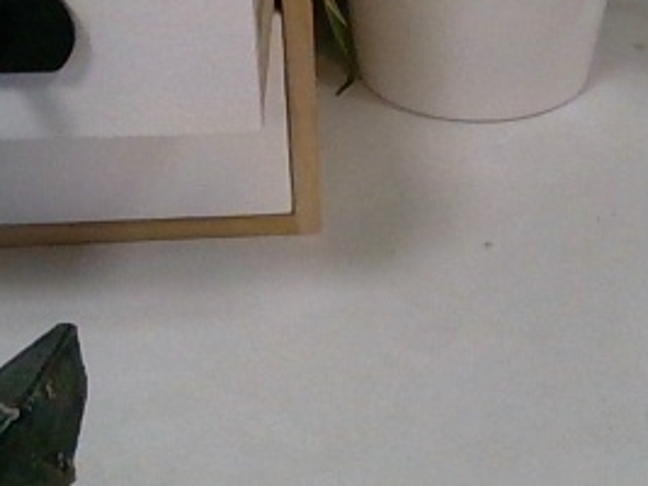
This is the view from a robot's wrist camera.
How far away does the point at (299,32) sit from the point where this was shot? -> It's 39.0 cm away.
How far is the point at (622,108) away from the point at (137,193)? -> Estimated: 28.0 cm.
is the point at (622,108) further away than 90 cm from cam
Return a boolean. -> False
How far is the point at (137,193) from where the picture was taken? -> The depth is 43.8 cm.
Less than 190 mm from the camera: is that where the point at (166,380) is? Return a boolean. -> False
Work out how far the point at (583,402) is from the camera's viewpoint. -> 36.9 cm from the camera.
